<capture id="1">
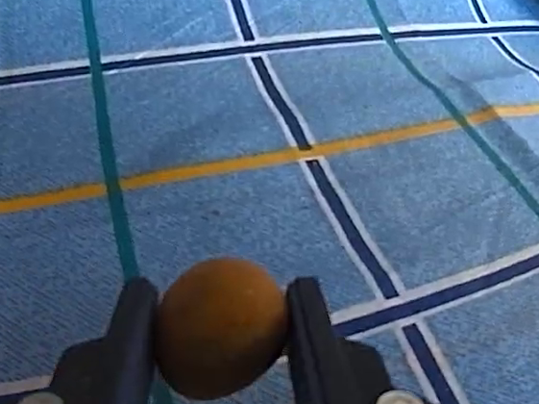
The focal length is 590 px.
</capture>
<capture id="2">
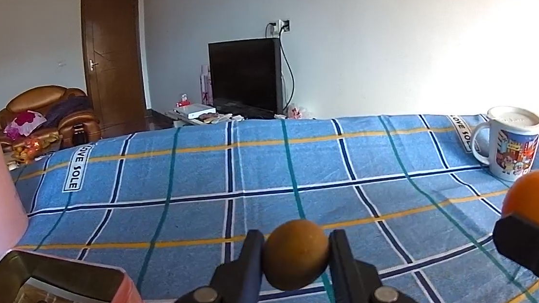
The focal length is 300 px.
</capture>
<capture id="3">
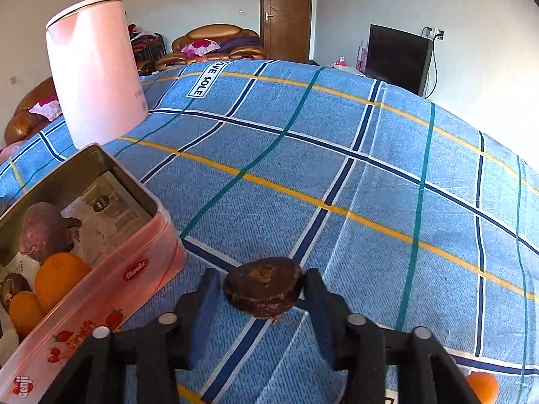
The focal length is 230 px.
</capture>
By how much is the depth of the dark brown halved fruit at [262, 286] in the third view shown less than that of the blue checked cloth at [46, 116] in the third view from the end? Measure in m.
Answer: 0.133 meters.
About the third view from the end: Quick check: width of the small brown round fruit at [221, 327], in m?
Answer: 0.024 meters.
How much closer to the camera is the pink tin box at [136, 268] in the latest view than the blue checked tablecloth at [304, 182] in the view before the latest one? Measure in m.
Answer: 0.259 meters.
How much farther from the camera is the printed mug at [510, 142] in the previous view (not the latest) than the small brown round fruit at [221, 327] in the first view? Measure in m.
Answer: 0.241 meters.
